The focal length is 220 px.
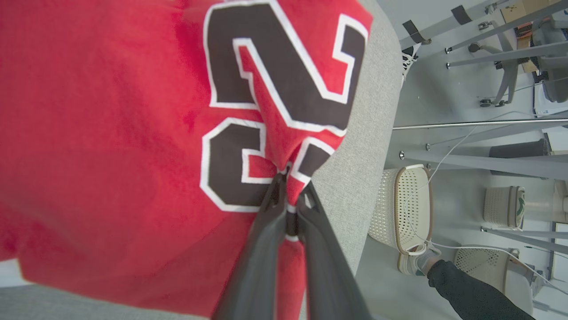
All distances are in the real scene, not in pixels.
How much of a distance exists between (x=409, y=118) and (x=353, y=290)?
127.9 cm

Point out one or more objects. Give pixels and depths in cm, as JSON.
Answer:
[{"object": "white perforated basket", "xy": [404, 209], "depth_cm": 92.4}]

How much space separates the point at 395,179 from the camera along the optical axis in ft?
2.96

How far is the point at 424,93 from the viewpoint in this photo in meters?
1.20

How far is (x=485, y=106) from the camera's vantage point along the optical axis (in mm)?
1555

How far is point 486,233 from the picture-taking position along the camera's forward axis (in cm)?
148.9

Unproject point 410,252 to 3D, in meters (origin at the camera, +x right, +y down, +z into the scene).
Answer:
(0.551, 0.399, 0.925)

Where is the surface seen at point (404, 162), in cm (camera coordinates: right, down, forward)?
(62.0, 1.7, 109.7)

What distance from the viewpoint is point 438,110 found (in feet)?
4.13

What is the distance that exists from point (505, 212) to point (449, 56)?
107.4cm

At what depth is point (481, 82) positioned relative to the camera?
154.5 cm

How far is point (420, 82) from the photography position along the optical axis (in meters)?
1.18

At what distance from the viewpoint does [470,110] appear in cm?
144.6
